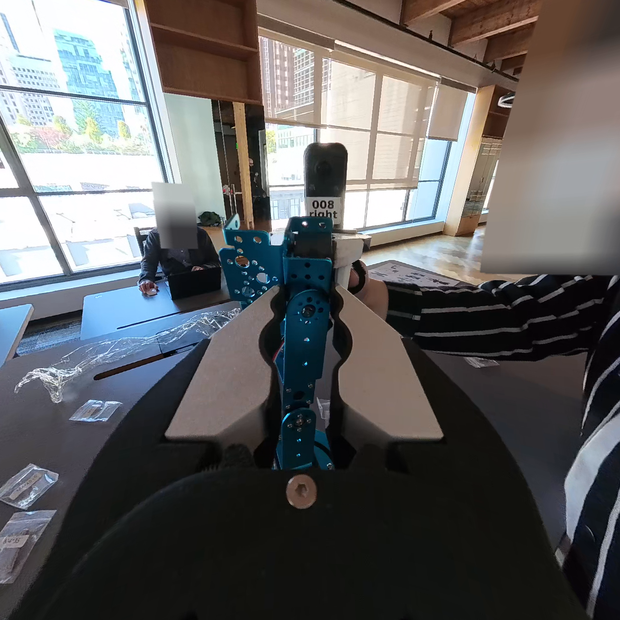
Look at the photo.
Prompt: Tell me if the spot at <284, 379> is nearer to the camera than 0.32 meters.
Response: yes

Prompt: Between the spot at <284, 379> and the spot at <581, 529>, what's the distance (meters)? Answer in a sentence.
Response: The spot at <284, 379> and the spot at <581, 529> sit about 0.26 meters from each other.

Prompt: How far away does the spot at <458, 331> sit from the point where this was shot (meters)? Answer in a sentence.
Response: The spot at <458, 331> appears at a camera distance of 0.33 meters.

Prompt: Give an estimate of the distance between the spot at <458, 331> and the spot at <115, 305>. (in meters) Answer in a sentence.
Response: Between the spot at <458, 331> and the spot at <115, 305>, the distance is 1.90 meters.

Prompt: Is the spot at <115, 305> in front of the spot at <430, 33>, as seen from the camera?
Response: yes

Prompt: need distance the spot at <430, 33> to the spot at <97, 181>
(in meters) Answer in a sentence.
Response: A string stretched from the spot at <430, 33> to the spot at <97, 181> would measure 4.93 meters.

